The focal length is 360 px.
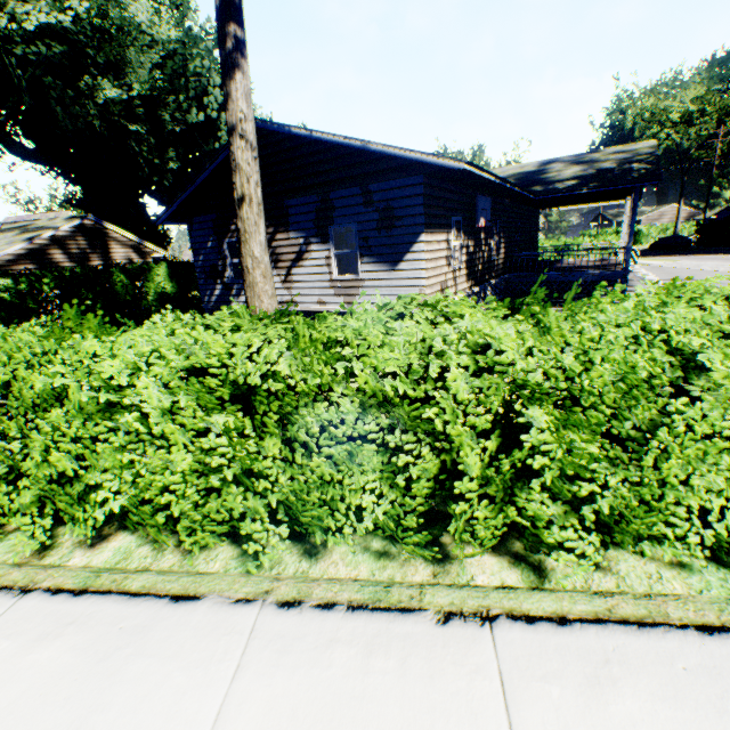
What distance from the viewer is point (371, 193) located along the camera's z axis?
33.1 ft

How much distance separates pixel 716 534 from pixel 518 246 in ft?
65.7

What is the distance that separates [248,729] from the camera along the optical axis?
7.22ft

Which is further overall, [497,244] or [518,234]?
[518,234]

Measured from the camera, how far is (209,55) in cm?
2316

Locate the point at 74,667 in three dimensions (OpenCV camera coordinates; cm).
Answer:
(-208, 217, 262)

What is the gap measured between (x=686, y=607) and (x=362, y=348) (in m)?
3.07

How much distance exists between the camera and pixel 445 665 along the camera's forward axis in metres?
2.45

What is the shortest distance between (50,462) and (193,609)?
6.33 feet

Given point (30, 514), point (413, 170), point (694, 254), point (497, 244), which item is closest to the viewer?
point (30, 514)

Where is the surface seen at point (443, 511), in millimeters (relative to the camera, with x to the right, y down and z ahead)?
(856, 1606, 4000)

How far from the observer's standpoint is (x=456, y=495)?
13.9 feet

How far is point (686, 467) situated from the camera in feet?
8.80

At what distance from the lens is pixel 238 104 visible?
7.57 metres

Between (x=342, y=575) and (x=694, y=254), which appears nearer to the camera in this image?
(x=342, y=575)

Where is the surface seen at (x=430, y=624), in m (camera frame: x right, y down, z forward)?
(0.49, 1.94, 2.72)

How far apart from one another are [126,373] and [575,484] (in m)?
3.68

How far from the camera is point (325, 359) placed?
3.01 meters

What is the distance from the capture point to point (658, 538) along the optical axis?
10.3 ft

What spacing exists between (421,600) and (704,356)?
8.78 ft

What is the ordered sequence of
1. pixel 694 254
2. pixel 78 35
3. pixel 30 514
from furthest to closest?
pixel 694 254
pixel 78 35
pixel 30 514

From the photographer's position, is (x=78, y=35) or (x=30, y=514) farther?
(x=78, y=35)

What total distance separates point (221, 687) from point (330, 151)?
37.5 ft
